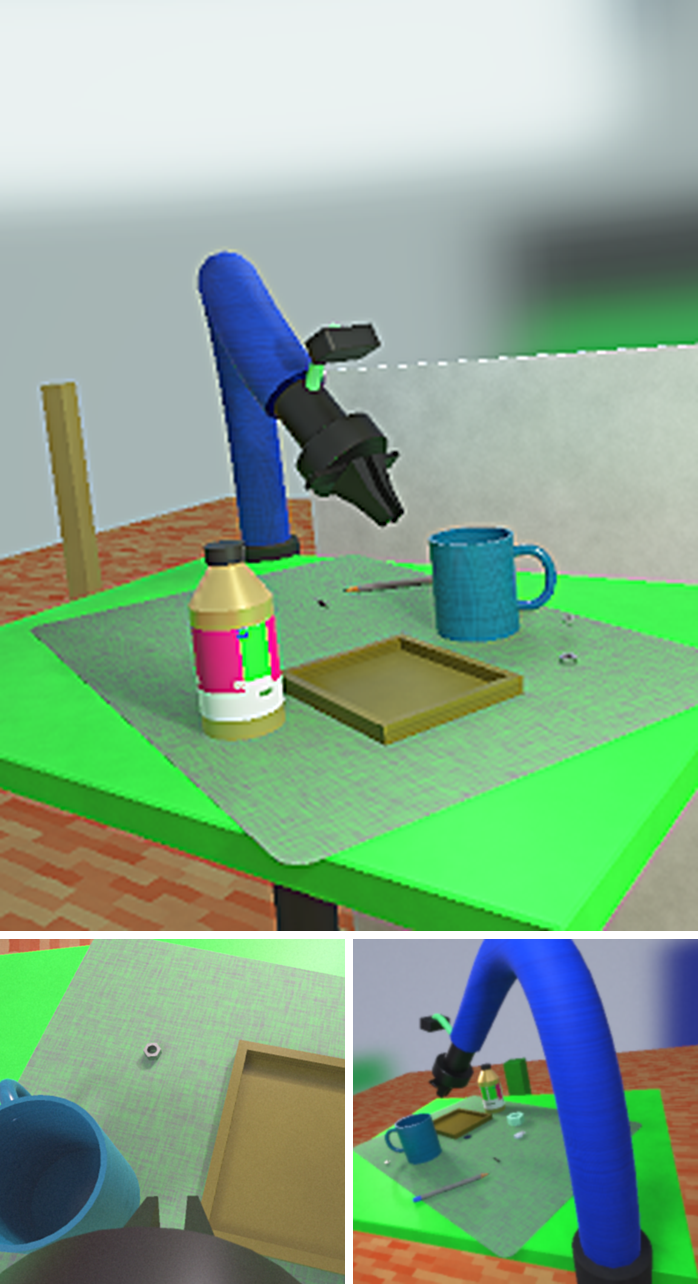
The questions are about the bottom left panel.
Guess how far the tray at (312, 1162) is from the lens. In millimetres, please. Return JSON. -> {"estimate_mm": 262}
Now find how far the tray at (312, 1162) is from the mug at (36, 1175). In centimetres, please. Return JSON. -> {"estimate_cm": 19.8}
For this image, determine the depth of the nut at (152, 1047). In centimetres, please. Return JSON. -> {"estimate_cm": 31.5}
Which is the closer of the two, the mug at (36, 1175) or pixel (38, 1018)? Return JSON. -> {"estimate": "mug at (36, 1175)"}
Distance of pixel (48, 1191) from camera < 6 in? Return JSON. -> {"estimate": false}
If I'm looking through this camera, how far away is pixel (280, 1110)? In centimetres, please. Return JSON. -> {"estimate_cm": 28.1}
